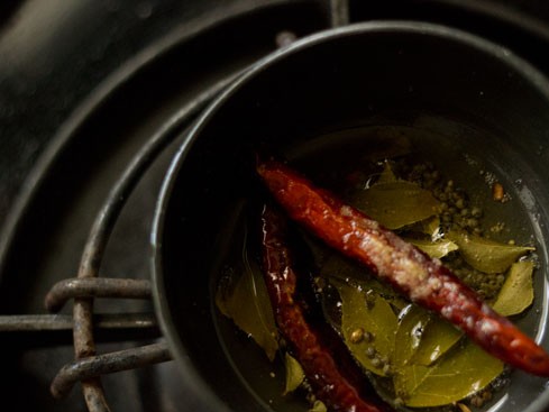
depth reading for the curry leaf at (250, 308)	29.2 cm
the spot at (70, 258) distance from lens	30.7 cm
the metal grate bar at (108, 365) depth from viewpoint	27.1 cm
